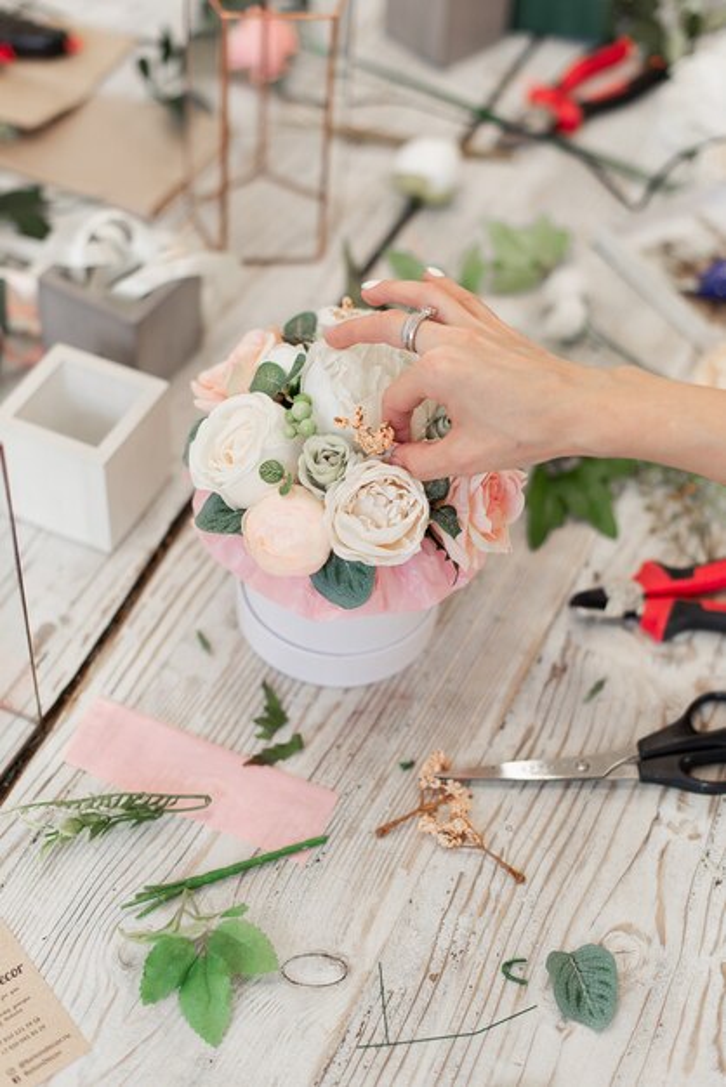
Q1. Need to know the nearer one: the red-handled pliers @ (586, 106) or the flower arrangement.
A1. flower arrangement

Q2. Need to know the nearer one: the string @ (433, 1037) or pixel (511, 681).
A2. string @ (433, 1037)

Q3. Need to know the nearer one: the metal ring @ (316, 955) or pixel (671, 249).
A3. metal ring @ (316, 955)

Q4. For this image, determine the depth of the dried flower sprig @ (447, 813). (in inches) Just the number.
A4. 43.3

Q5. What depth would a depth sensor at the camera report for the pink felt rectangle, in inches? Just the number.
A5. 43.7

